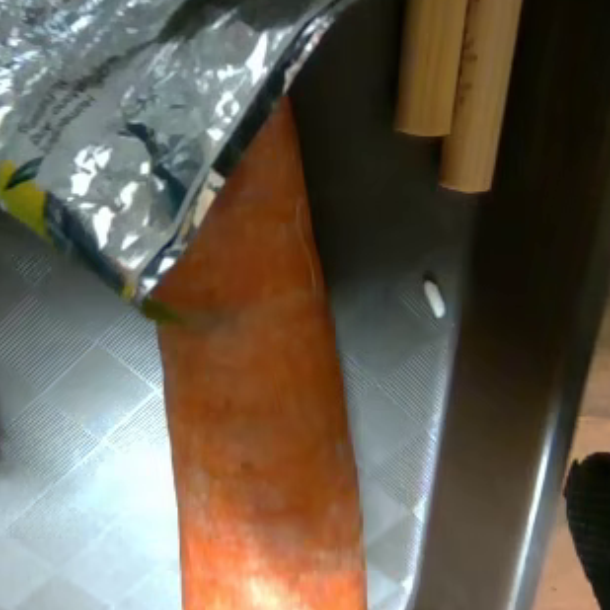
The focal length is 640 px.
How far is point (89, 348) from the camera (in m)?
0.097
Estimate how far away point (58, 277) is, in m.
0.093
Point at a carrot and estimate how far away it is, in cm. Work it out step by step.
Position in the image: (257, 407)
Edge pixels: (164, 372), (337, 356)
Apparent size = sqrt((337 - 164)^2 + (372 - 356)^2) = 174 px
Real size ≈ 2.2 cm
Depth = focal length * real size / apparent size = 640 * 2.2 / 174 = 8.1 cm
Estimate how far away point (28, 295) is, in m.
0.094
